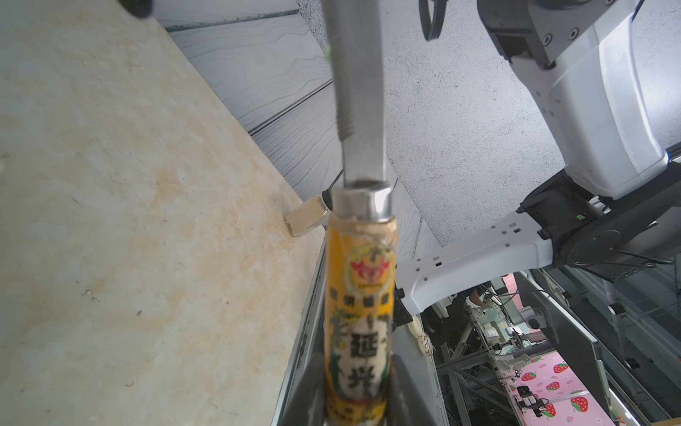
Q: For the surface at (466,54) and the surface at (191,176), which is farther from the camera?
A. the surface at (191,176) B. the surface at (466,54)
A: B
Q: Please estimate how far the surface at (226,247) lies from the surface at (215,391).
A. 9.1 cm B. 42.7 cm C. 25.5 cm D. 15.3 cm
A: D
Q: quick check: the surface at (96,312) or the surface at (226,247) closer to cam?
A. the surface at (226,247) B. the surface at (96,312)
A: B
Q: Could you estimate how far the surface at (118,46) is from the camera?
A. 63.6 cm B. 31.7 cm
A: B
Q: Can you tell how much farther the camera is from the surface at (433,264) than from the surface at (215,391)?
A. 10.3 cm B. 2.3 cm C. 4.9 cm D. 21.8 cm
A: A
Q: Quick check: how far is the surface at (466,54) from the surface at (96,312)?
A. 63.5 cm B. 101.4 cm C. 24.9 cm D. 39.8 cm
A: A
